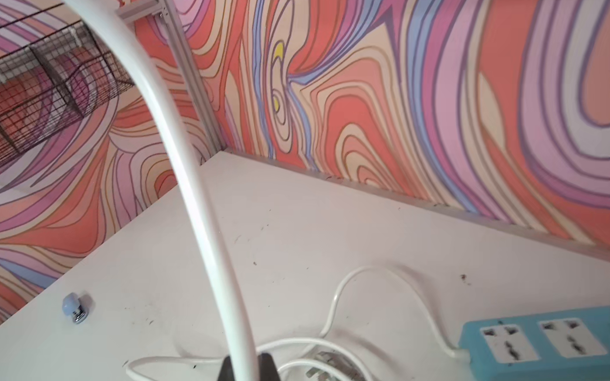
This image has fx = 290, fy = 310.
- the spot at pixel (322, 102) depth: 587mm
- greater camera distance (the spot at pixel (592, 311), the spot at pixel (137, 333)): the spot at pixel (137, 333)
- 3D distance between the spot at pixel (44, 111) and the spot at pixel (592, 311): 867mm
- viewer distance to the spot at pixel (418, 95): 490mm
